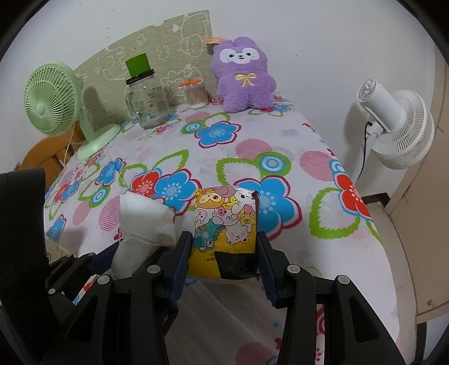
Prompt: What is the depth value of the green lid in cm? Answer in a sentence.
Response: The depth at the green lid is 26.7 cm.

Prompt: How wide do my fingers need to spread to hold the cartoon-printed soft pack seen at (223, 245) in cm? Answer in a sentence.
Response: For the cartoon-printed soft pack seen at (223, 245), the width is 4.1 cm.

